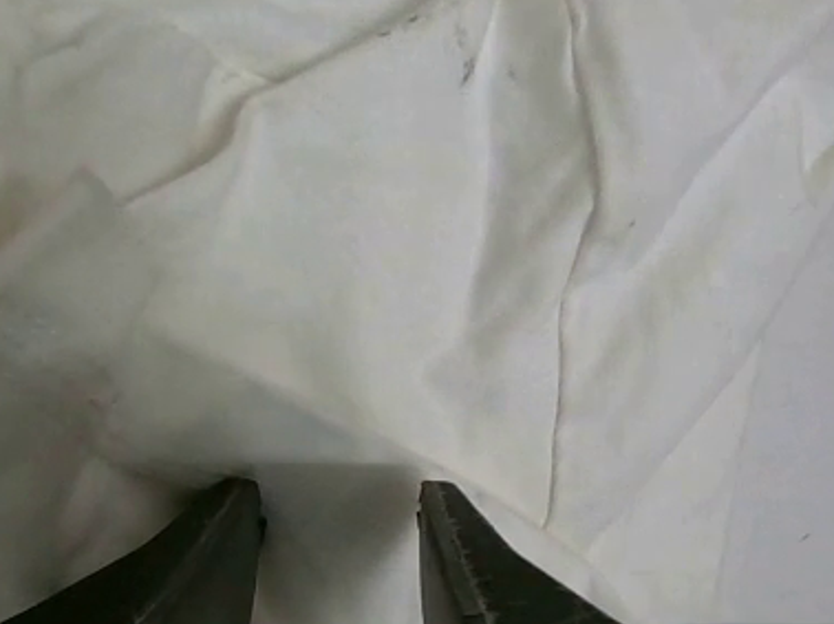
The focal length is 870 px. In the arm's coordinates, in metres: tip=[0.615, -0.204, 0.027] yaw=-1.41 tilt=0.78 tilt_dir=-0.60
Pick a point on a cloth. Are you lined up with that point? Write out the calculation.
Cloth: pixel (40, 259)
Where the gripper would land if it went straight down: (322, 490)
Gap right in the image ~ -0.043 m
Gap up in the image ~ 0.046 m
Image right, in the arm's axes = (cos(yaw), sin(yaw)) = (cos(-1.41), sin(-1.41)) = (0.160, -0.987)
Image up, in the arm's axes = (-sin(yaw), cos(yaw)) = (0.987, 0.160)
Move = gap right * image right + gap up * image up = -0.043 * (0.160, -0.987) + 0.046 * (0.987, 0.160) = (0.039, 0.050) m
Target = tip + move = (0.615, -0.204) + (0.039, 0.050) = (0.654, -0.154) m
Length of the move = sqrt(0.039**2 + 0.050**2) = 0.063 m
Lined up (within 0.02 m)? 0.063 >= 0.02, so no
